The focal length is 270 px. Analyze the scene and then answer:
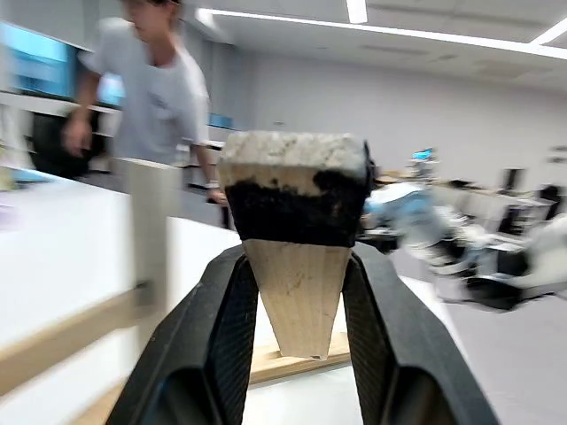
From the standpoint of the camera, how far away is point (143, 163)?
0.20 meters

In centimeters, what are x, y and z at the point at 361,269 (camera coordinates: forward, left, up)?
(7.3, -1.9, -1.1)

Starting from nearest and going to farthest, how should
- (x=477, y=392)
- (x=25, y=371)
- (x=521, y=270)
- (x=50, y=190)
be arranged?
(x=477, y=392), (x=25, y=371), (x=521, y=270), (x=50, y=190)

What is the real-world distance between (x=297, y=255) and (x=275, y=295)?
0.081ft

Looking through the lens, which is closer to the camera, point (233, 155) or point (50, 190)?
point (233, 155)

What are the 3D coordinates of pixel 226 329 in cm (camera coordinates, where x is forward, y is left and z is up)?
(6.1, 1.5, -2.3)

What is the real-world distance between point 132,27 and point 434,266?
3.982ft

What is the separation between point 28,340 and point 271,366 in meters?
0.21

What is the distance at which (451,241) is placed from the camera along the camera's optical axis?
1.098 ft

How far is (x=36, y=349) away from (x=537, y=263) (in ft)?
1.45

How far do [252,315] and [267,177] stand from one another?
0.147ft

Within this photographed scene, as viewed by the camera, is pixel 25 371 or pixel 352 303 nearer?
pixel 352 303

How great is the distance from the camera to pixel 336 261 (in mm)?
73

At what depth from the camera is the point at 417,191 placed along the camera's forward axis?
0.33 meters

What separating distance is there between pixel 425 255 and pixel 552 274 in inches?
4.93

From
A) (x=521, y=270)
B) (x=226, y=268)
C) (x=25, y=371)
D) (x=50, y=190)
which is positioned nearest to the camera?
(x=226, y=268)

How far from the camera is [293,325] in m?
0.11

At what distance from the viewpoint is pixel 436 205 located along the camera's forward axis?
33.5 cm

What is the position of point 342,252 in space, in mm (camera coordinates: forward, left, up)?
(69, -13, -6)

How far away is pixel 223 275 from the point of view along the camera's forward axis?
0.231 feet

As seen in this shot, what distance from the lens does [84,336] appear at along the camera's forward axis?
17.0 cm

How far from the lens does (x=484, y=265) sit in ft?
1.06

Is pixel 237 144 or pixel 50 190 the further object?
pixel 50 190
